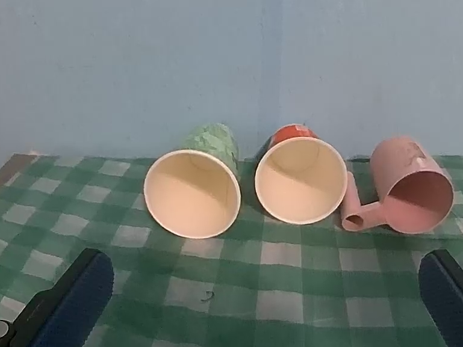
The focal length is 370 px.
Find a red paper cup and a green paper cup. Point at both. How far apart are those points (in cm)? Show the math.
Red paper cup: pixel (298, 180), depth ~ 39.2 cm
Green paper cup: pixel (194, 189), depth ~ 37.2 cm
Difference in the image plane ~ 10.7 cm
Depth difference = 39.2 - 37.2 = 2.0 cm
Distance = sqrt(difference in the image plane**2 + depth difference**2) = sqrt(10.7**2 + 2.0**2) = 10.9 cm
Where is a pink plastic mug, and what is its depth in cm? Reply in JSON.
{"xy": [411, 201], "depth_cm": 35.9}
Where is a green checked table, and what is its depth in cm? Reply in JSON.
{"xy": [267, 328], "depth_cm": 24.1}
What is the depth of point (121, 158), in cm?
45.3
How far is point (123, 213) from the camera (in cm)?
35.2
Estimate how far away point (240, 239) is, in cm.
33.0
